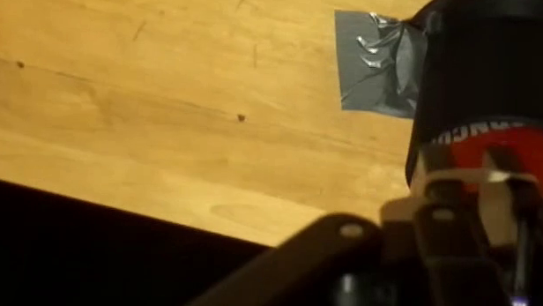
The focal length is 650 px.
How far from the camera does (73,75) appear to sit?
39.2cm

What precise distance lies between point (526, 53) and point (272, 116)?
6.51 inches

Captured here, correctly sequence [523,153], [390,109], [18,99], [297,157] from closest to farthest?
[523,153]
[390,109]
[297,157]
[18,99]

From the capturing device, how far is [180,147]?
42.5 centimetres

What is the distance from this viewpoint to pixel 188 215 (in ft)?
1.622

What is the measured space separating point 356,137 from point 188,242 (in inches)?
11.62

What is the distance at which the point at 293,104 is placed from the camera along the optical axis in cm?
36.1

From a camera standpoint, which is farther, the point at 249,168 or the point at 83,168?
the point at 83,168

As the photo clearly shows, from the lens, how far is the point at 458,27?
0.867 ft

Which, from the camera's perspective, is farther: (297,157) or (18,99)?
(18,99)

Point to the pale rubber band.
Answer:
(480,175)

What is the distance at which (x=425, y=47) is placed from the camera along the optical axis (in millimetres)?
286

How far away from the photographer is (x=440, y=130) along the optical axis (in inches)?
9.45

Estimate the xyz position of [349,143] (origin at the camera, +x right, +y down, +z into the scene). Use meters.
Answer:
(0.046, -0.006, 0.376)

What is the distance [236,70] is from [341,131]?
0.228ft

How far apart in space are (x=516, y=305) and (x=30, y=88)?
353 mm

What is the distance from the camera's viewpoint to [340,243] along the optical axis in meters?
0.116

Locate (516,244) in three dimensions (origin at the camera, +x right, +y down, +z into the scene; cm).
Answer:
(5.2, 2.0, 13.5)
